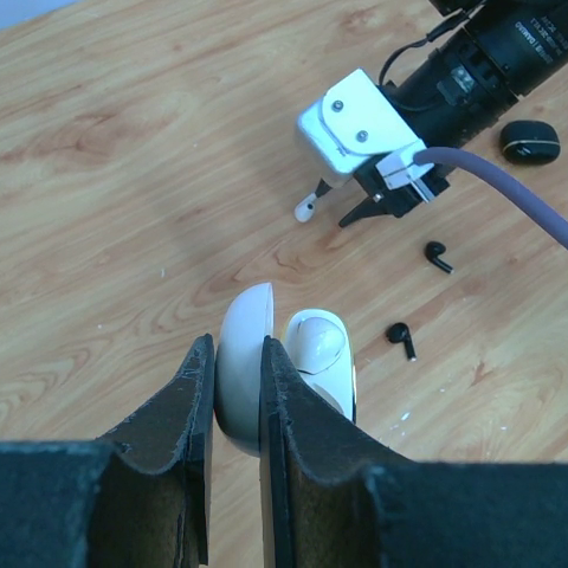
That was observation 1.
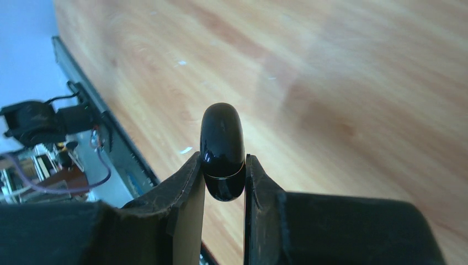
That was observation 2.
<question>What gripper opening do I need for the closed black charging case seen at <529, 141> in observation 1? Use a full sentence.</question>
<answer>The real-world width of the closed black charging case seen at <529, 141> in observation 1 is close to 5.4 centimetres.</answer>
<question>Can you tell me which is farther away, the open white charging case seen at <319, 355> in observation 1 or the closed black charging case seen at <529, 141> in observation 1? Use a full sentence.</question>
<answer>Seen from the camera, of the open white charging case seen at <319, 355> in observation 1 and the closed black charging case seen at <529, 141> in observation 1 the further one is the closed black charging case.</answer>
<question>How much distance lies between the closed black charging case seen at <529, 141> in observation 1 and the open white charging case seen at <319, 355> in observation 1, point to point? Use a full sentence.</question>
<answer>Measured point to point, the closed black charging case seen at <529, 141> in observation 1 and the open white charging case seen at <319, 355> in observation 1 are 43.3 centimetres apart.</answer>
